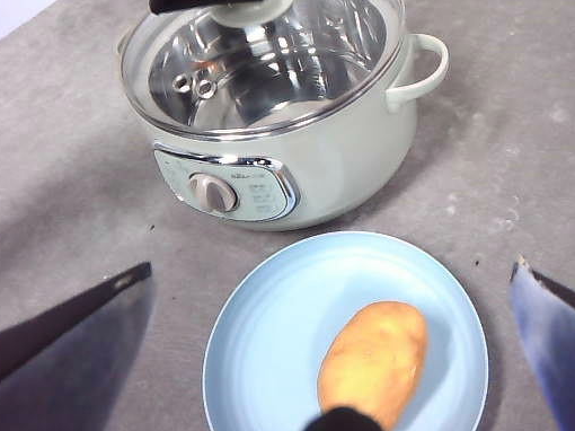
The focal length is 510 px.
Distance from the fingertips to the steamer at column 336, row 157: 25.5 cm.
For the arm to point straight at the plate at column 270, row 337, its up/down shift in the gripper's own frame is 18.6 cm down.
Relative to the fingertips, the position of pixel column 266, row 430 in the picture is lower.
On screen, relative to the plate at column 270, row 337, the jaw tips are higher.
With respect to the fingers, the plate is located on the left.
